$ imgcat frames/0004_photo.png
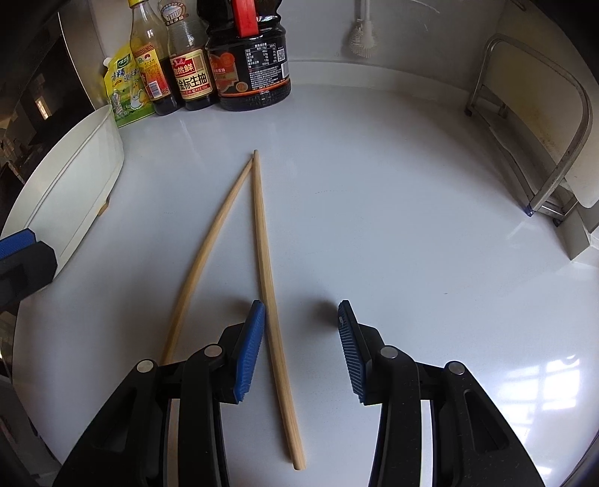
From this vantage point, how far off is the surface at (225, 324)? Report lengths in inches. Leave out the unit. 5.0
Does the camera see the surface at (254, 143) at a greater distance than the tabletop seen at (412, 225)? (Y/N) Y
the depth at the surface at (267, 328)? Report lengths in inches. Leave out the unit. 4.9
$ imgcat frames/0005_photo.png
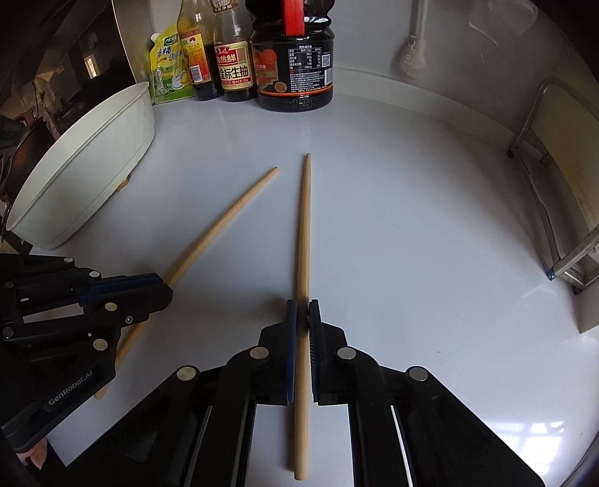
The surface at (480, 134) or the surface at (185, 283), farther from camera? surface at (480, 134)
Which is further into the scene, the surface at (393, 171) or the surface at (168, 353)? surface at (393, 171)
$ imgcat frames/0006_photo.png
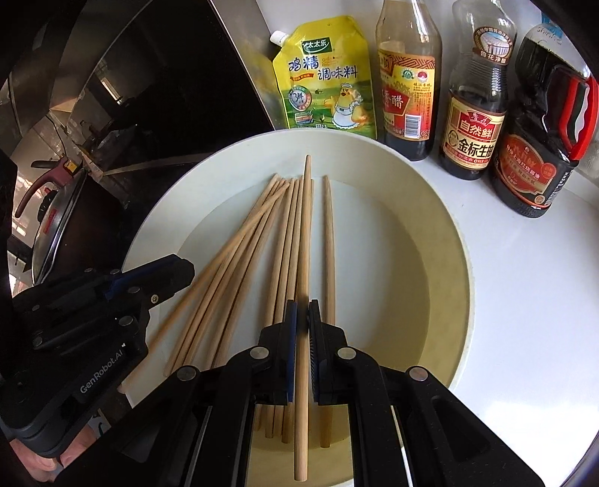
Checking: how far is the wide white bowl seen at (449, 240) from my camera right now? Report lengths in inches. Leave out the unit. 4.7
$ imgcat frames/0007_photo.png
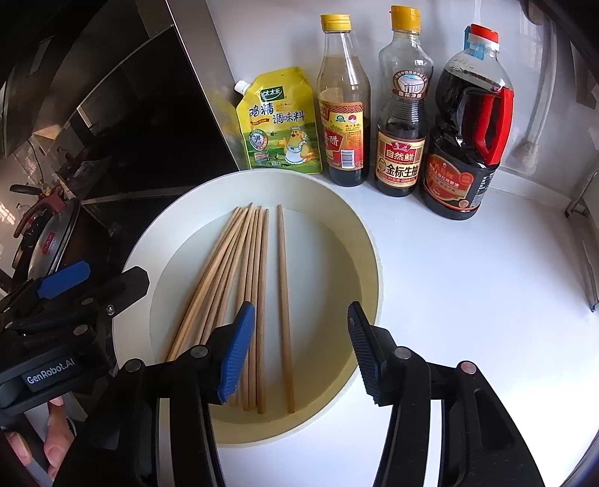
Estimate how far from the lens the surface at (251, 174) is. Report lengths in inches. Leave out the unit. 10.3
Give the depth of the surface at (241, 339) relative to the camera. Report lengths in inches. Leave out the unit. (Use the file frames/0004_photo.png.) 3.4
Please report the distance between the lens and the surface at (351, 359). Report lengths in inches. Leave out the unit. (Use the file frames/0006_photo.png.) 2.9
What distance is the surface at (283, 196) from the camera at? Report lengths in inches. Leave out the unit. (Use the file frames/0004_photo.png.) 6.7
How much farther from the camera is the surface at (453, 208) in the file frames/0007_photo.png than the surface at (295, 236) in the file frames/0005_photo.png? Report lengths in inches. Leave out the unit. 3.9
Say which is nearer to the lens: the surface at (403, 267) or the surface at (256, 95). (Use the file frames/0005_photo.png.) surface at (403, 267)
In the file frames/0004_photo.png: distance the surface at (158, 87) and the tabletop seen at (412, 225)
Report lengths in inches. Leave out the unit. 15.3
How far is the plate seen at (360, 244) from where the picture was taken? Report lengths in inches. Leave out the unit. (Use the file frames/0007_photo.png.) 8.3
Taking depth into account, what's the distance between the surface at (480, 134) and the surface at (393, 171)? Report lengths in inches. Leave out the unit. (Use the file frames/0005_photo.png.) 8.4
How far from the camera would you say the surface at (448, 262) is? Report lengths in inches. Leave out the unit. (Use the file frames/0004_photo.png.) 5.4
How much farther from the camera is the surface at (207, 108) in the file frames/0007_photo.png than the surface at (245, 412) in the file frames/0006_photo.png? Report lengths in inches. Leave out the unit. 7.6
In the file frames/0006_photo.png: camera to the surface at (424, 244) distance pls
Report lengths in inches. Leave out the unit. 6.2
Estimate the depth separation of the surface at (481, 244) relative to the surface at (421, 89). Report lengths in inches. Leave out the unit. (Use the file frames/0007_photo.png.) 3.0
